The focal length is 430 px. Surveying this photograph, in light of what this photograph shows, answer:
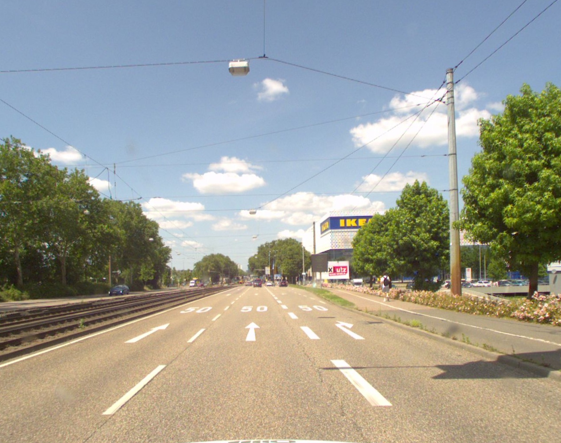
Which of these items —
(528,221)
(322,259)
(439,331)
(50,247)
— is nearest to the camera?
(439,331)

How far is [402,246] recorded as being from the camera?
2652 centimetres

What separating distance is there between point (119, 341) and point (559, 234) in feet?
43.7

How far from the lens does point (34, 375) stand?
7109mm

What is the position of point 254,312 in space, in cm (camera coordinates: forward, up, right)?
(2081, -450, -131)

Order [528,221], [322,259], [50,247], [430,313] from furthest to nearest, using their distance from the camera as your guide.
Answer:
[322,259] → [50,247] → [430,313] → [528,221]

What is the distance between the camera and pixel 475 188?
1533 cm

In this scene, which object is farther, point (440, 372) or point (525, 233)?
point (525, 233)

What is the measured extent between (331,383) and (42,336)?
977 cm

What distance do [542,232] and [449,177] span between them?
28.7 feet

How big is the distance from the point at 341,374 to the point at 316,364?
0.94m

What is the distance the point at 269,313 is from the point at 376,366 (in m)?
13.3

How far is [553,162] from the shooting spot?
13.7 meters

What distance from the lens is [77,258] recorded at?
210 ft

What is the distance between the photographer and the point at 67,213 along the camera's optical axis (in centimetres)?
4340

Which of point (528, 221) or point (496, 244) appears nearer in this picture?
point (528, 221)

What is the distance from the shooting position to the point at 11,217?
4336 cm

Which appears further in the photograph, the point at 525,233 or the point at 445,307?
the point at 445,307

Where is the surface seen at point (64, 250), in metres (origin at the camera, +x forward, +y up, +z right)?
(53.59, -3.74, -28.14)

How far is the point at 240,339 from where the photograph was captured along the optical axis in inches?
444

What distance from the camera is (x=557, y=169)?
13.5 metres

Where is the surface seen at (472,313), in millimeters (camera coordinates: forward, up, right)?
(16167, -3441, 7162)

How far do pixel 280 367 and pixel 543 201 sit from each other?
10.1 m
